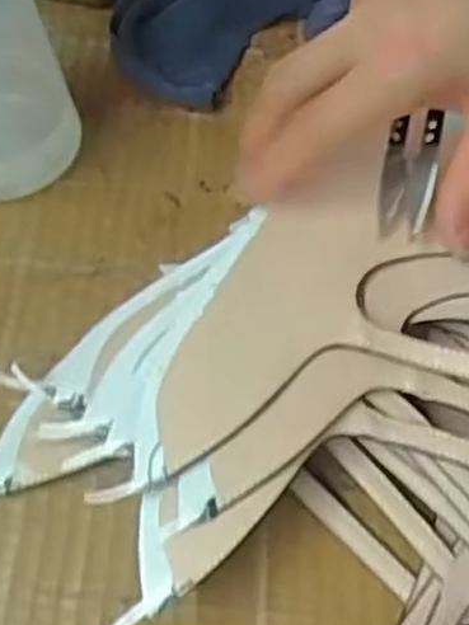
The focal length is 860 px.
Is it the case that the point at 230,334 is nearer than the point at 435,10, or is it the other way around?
the point at 435,10

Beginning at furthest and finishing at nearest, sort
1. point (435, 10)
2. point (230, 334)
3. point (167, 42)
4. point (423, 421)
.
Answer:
point (167, 42) → point (230, 334) → point (423, 421) → point (435, 10)

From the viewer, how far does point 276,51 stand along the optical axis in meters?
0.401

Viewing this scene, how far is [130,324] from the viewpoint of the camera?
0.329m

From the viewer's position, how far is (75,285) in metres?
0.351

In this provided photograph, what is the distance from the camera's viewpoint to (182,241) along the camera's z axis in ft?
1.182

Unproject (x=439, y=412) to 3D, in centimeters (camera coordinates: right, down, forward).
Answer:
(7.0, 3.4, 29.4)

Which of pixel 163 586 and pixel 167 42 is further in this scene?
pixel 167 42

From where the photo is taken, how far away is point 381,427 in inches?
11.45

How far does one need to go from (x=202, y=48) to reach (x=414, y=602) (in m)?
0.253

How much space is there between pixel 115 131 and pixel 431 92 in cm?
15.9

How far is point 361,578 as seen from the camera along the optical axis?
0.968ft

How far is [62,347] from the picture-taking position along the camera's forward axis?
0.341 metres

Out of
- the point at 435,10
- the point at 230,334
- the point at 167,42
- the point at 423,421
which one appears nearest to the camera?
the point at 435,10

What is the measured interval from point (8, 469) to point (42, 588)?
0.138ft

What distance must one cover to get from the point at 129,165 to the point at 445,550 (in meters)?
0.203

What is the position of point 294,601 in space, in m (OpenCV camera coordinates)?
(0.020, 0.096, 0.293)

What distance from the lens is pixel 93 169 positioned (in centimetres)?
37.2

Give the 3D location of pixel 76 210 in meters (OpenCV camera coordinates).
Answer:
(-0.066, -0.043, 0.363)

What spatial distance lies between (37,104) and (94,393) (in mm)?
119

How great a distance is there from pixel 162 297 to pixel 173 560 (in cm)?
10.3

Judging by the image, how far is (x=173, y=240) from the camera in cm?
36.0
